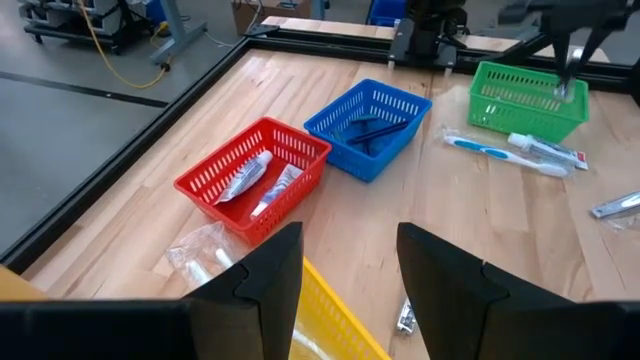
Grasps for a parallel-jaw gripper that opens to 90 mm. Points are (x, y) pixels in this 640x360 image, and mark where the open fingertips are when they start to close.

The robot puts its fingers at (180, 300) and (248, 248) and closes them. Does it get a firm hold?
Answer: Yes

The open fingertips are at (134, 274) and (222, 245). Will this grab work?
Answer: No

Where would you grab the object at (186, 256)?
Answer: [[162, 285], [251, 255]]

